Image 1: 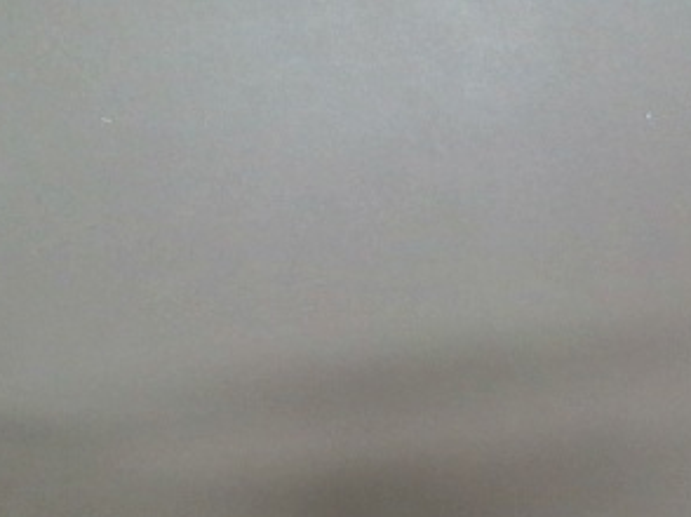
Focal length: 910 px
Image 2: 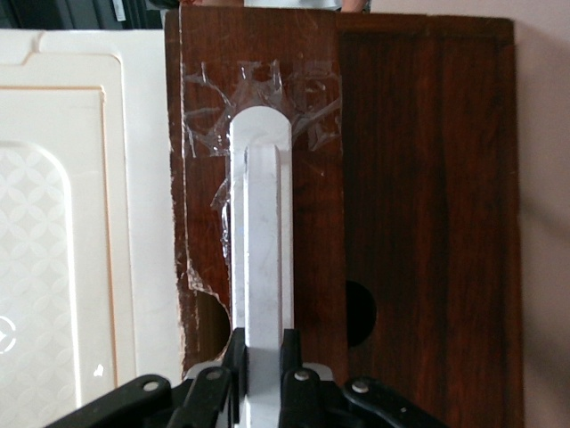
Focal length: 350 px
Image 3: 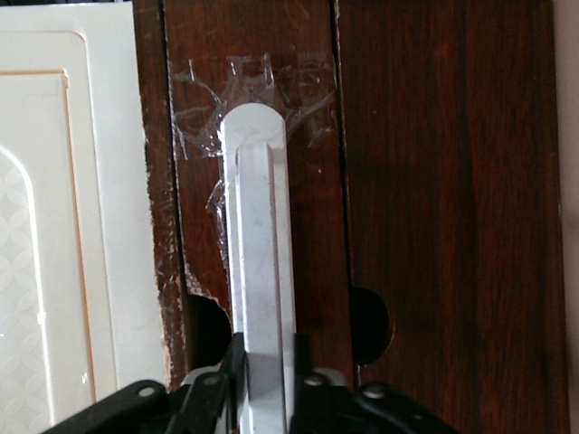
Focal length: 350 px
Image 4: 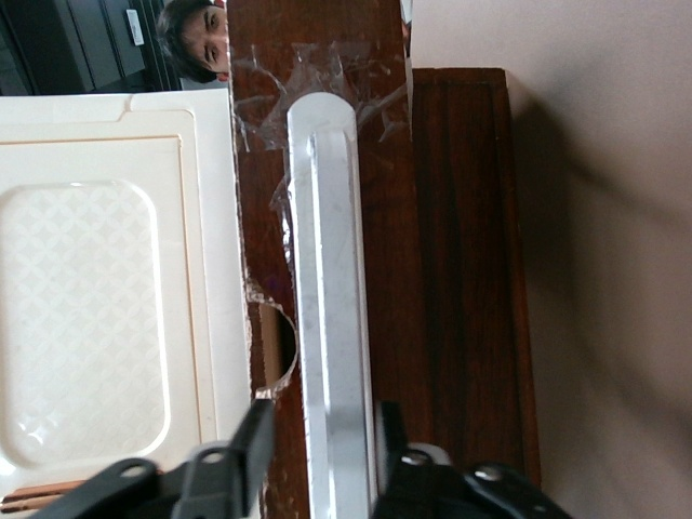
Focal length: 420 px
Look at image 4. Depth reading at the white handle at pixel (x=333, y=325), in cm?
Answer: 15.5 cm
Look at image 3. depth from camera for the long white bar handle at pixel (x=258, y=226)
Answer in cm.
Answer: 14.2 cm
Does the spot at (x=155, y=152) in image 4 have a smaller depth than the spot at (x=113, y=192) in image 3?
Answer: no
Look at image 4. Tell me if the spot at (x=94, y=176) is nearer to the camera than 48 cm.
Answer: yes
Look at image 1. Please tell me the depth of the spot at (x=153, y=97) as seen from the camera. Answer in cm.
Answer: 58.2 cm
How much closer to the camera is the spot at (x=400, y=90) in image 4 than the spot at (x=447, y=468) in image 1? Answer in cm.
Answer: 41.5 cm
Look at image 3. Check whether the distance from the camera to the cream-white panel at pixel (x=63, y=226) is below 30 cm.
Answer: yes
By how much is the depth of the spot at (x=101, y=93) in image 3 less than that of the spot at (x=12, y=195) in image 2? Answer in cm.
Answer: 2.7 cm
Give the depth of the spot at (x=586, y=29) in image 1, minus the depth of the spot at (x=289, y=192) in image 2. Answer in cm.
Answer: 38.5 cm
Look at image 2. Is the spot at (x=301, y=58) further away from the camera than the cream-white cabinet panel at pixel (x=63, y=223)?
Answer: no
